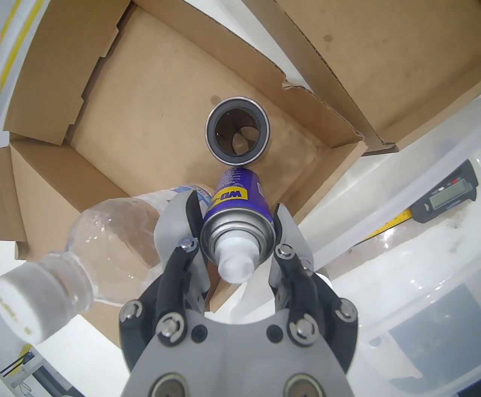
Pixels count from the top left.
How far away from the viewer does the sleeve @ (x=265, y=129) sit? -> 13.3 centimeters
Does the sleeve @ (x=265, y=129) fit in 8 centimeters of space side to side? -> yes
